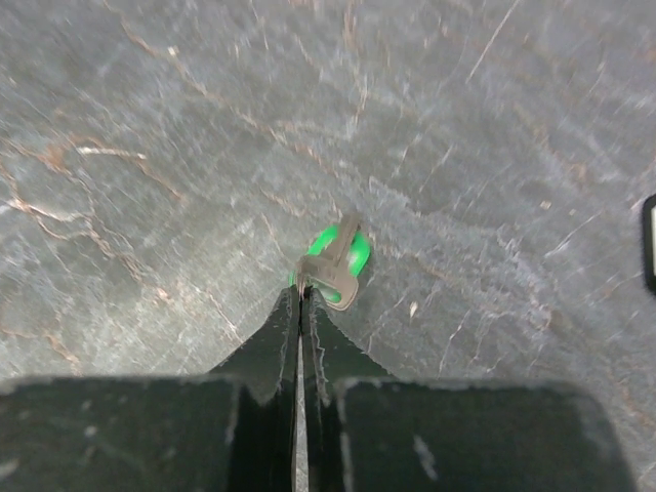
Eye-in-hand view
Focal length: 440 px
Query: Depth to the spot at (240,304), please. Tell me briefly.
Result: From where the picture was taken, the spot at (240,304) is about 18.9 cm away.
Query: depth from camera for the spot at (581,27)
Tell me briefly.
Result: The spot at (581,27) has a depth from the camera of 21.5 cm.
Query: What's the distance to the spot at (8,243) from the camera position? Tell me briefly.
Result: Measured from the camera, the spot at (8,243) is 19.5 cm away.
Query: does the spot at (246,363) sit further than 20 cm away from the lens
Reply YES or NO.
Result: NO
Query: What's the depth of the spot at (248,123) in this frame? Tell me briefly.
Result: Looking through the camera, the spot at (248,123) is about 20.6 cm away.
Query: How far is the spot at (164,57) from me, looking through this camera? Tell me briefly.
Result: The camera sees the spot at (164,57) at a depth of 21.4 cm.
